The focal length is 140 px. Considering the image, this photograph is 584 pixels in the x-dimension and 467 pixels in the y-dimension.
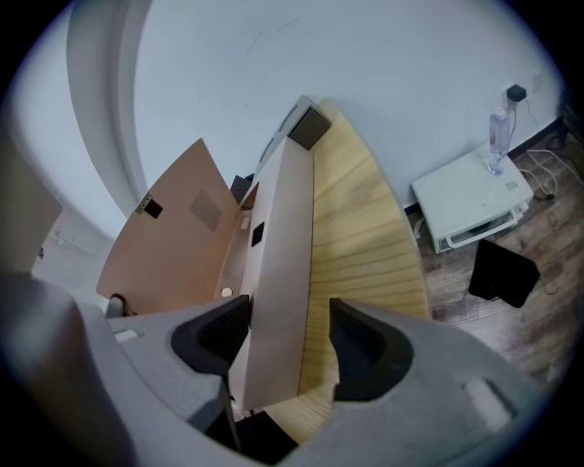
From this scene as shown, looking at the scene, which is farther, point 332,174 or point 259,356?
point 332,174

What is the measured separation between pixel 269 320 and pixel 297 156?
0.538 feet

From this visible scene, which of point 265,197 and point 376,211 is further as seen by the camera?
point 265,197

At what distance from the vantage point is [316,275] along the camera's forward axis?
0.417 feet

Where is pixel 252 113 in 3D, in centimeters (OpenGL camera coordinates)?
(-11.3, 34.3, -31.8)

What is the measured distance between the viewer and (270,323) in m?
0.09

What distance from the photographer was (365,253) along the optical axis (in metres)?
0.10

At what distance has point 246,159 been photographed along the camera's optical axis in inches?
18.16

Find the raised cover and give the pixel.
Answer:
(174, 238)

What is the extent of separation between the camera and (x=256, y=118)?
32.9 cm

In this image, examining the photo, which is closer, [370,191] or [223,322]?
[223,322]

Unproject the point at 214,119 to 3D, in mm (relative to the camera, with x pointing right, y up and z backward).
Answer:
(-238, 353, -324)

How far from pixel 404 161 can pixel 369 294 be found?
0.54 meters

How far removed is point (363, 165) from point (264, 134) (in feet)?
1.27

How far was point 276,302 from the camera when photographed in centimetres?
10.0

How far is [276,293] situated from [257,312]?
0.067ft

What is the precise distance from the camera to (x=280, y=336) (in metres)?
0.09

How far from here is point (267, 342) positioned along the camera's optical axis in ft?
0.28
